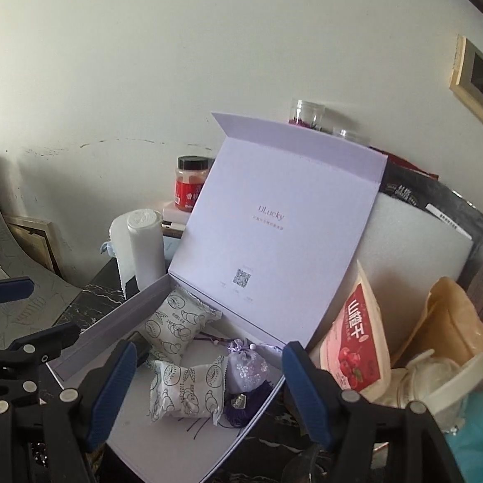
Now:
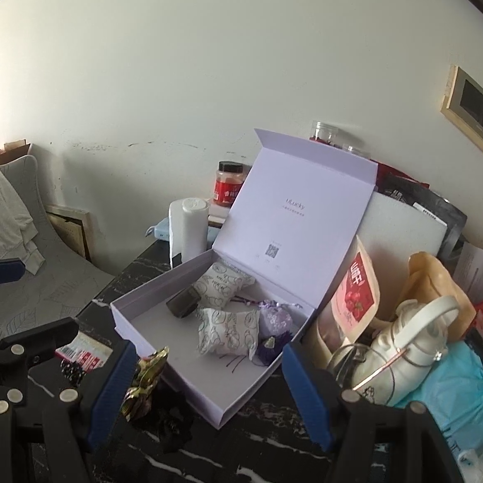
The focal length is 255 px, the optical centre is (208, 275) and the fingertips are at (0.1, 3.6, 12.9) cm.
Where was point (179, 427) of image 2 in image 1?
out of view
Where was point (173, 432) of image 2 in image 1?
out of view
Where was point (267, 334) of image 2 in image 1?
[236, 390]
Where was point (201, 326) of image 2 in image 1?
[154, 382]
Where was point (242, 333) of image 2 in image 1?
[203, 396]
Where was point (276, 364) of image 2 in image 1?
[250, 425]
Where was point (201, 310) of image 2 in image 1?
[153, 362]
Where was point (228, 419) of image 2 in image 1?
out of view
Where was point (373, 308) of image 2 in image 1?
[377, 383]
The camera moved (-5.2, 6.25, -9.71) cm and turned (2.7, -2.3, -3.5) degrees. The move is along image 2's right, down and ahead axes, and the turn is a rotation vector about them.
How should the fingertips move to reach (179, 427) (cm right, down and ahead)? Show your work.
Same point in image 1: out of view, so can't triangulate
Depth by eye ~ 26.5 cm
Right of the camera ~ -3.5 cm
Down from the camera ~ 18.2 cm
Offset = (right, down, depth) - fingertips = (-3.5, 18.2, 26.5) - (0.1, 3.6, 12.9) = (-3.6, 14.6, 13.6) cm
Between the fingers? no
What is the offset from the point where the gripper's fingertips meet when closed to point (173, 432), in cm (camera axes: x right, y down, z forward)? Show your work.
Same point in image 1: out of view, so can't triangulate
Depth by eye ~ 25.6 cm
Right of the camera ~ -4.1 cm
Down from the camera ~ 18.3 cm
Offset = (right, down, depth) - fingertips = (-4.1, 18.3, 25.6) - (0.1, 3.6, 12.9) = (-4.2, 14.7, 12.7) cm
Between the fingers? no
